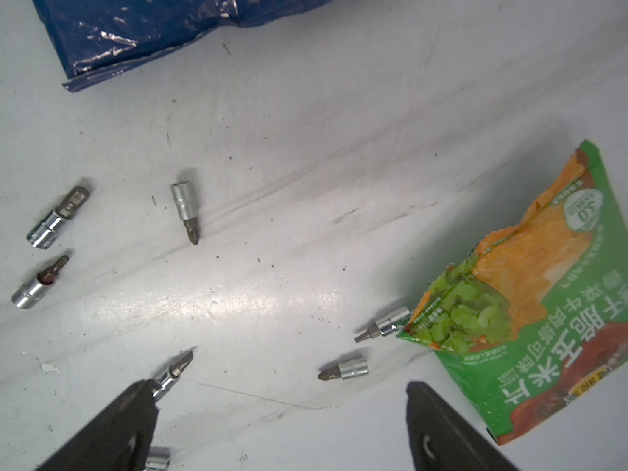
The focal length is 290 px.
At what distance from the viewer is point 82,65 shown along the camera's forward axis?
114 millimetres

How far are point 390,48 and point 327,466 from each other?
10.33 inches

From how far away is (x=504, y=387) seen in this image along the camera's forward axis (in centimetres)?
17.7

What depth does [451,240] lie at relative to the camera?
18.1cm

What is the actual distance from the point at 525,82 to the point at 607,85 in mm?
47

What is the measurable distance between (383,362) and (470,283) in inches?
3.00

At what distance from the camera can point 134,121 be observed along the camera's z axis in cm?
13.4

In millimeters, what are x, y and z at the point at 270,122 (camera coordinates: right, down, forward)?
(-23, -54, 146)

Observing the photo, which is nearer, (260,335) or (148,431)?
(148,431)

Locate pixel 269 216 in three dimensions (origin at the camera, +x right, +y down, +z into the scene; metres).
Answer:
(-0.026, -0.010, 0.159)

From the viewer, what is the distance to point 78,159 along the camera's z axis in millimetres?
134

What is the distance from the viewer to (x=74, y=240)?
144 millimetres

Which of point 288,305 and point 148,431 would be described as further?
point 288,305

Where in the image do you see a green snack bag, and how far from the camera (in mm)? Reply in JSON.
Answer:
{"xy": [545, 310], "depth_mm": 174}

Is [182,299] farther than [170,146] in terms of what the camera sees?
Yes

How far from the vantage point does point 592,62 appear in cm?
16.6

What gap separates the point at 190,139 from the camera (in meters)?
0.14

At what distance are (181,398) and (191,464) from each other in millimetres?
56
